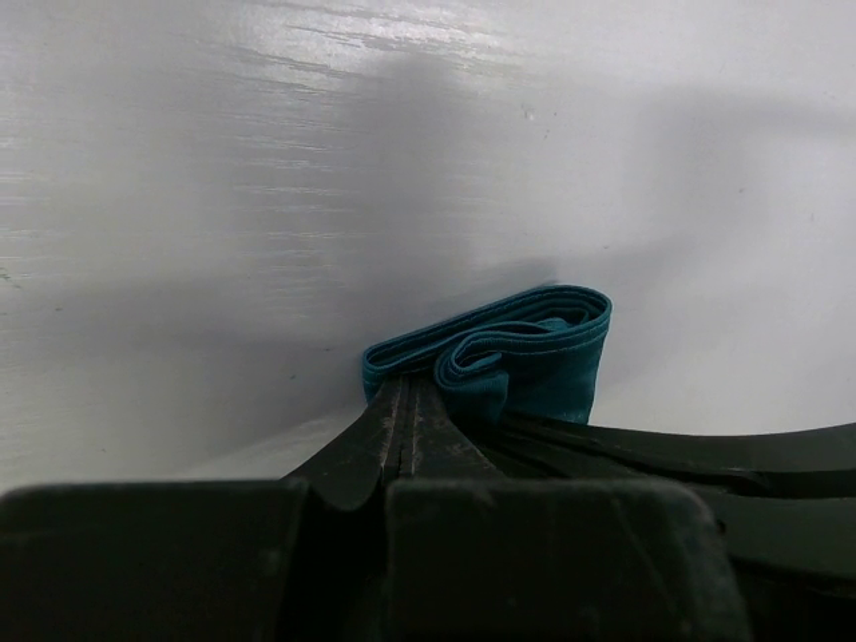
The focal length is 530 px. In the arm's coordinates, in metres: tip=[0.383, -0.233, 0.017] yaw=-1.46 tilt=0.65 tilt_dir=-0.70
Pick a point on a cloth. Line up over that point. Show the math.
Cloth: pixel (522, 353)
Going straight down, the gripper lands at: (402, 376)
Gap right in the picture: about 0.027 m
Gap up in the picture: about 0.010 m
Picture right, in the arm's axes = (cos(yaw), sin(yaw)) = (cos(-1.46), sin(-1.46)) = (0.111, -0.994)
Picture up, in the arm's axes = (-sin(yaw), cos(yaw)) = (0.994, 0.111)
Move = gap right * picture right + gap up * picture up = 0.027 * (0.111, -0.994) + 0.010 * (0.994, 0.111) = (0.013, -0.026) m
Goal = tip + move = (0.383, -0.233) + (0.013, -0.026) = (0.396, -0.259) m
Distance to move = sqrt(0.013^2 + (-0.026)^2) = 0.029 m
Lined up before moving (within 0.02 m)? 0.029 >= 0.02, so no
